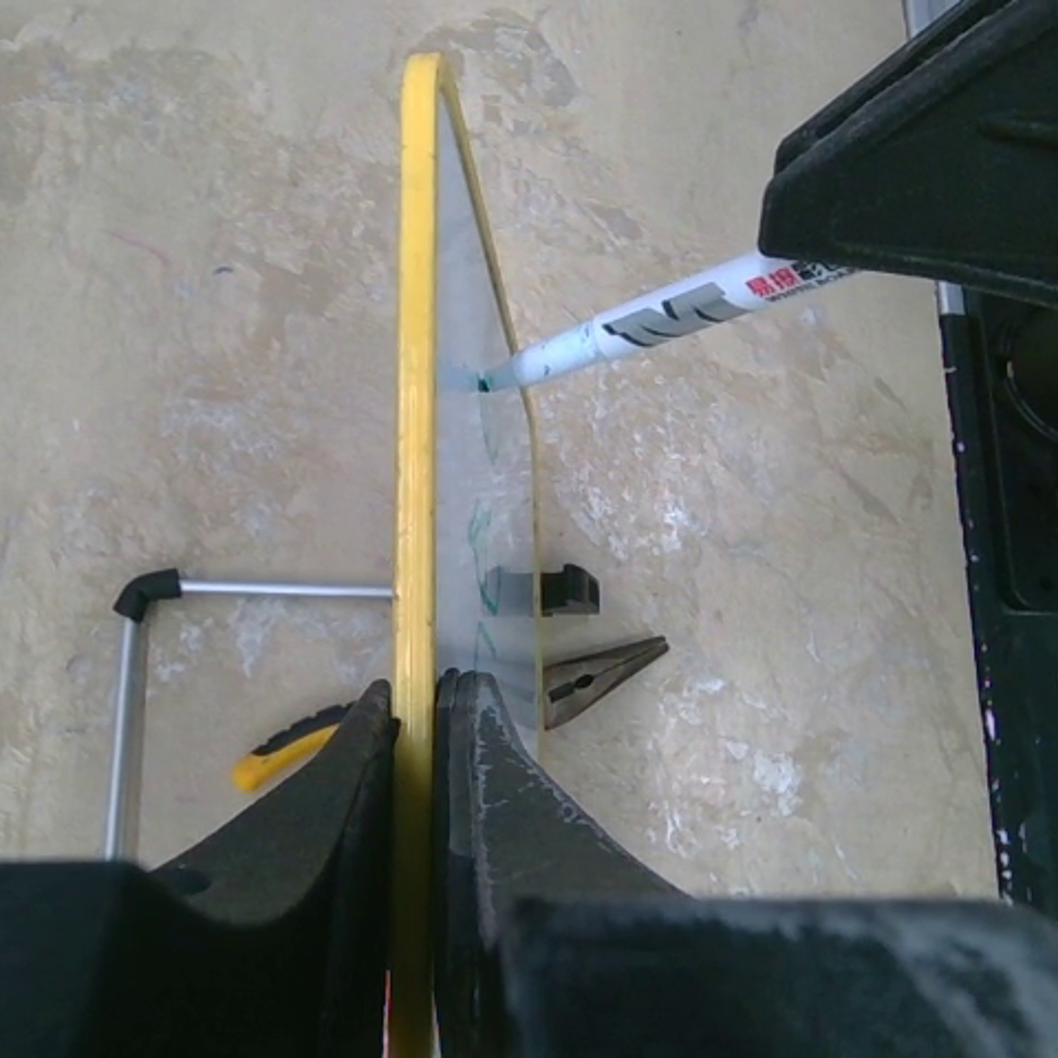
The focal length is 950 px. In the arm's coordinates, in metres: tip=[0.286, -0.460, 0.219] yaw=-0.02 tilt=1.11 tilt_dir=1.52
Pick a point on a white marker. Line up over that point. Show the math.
White marker: pixel (754, 281)
Going straight down, the gripper lands at: (416, 750)
Gap right in the picture ≈ 0.055 m
Gap up in the picture ≈ 0.071 m
Picture right, in the arm's axes = (cos(yaw), sin(yaw)) = (cos(-0.02), sin(-0.02)) = (1.000, -0.020)
Picture up, in the arm's axes = (-sin(yaw), cos(yaw)) = (0.020, 1.000)
Move = gap right × picture right + gap up × picture up = 0.055 × (1.000, -0.020) + 0.071 × (0.020, 1.000) = (0.056, 0.070) m
Target = tip + move = (0.286, -0.460) + (0.056, 0.070) = (0.342, -0.390) m
Length of the move = √(0.056² + 0.070²) = 0.090 m
Already lined up (within 0.02 m)? 0.090 ≥ 0.02, so no
